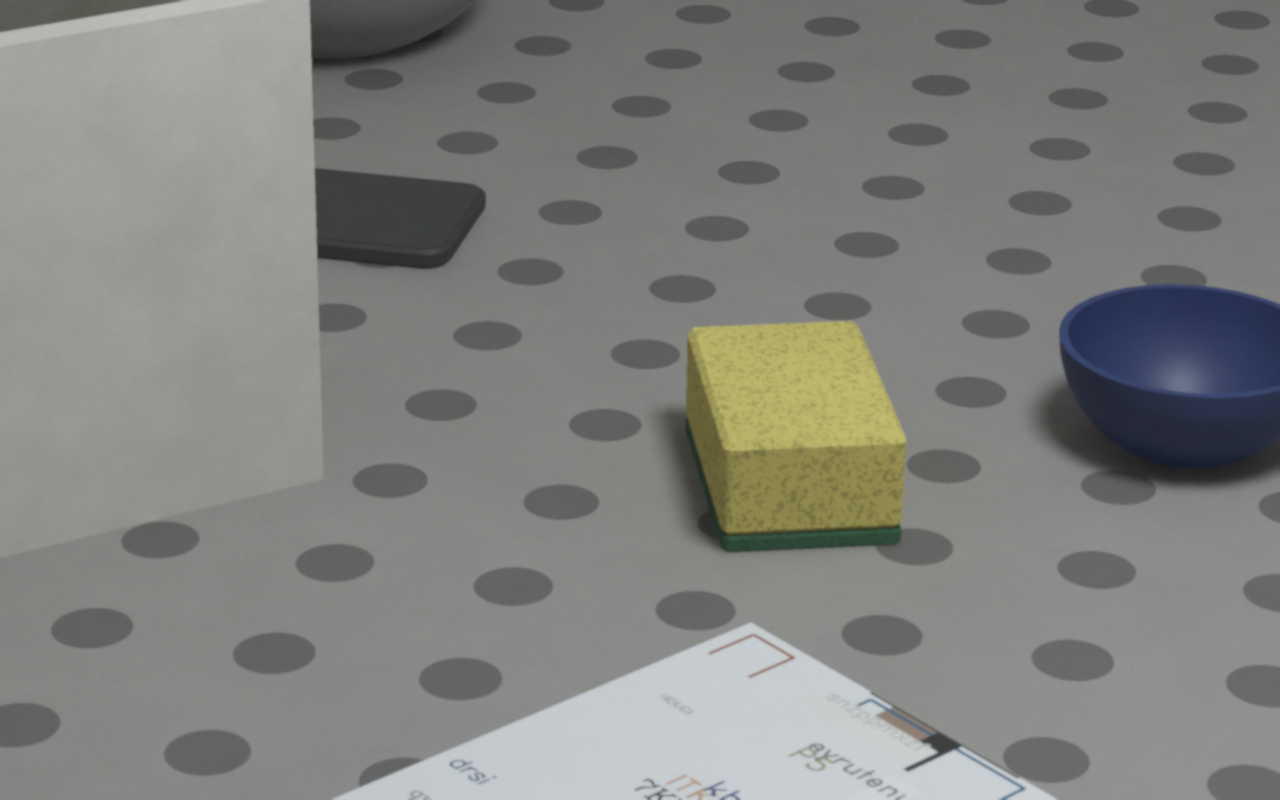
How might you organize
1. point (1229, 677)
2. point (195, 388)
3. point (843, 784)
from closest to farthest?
point (843, 784), point (1229, 677), point (195, 388)

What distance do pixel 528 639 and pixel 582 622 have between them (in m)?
0.02

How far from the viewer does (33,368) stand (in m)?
1.09

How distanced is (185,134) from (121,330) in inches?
2.61

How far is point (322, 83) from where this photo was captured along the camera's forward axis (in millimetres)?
1494

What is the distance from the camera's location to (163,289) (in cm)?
110.8

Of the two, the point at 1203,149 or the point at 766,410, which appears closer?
the point at 766,410

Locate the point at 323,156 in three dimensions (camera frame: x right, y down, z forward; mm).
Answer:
(-128, -98, 1421)

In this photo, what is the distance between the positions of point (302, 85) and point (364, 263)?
227mm

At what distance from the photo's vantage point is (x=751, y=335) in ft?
3.88

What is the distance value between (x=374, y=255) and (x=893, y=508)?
11.11 inches

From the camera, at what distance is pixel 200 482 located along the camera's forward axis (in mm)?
1144

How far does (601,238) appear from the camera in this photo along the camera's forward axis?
4.430 feet

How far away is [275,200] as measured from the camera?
1.12m

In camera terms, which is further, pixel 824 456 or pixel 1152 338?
pixel 1152 338

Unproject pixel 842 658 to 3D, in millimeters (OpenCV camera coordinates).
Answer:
(61, 78, 1067)

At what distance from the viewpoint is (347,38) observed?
4.879 feet
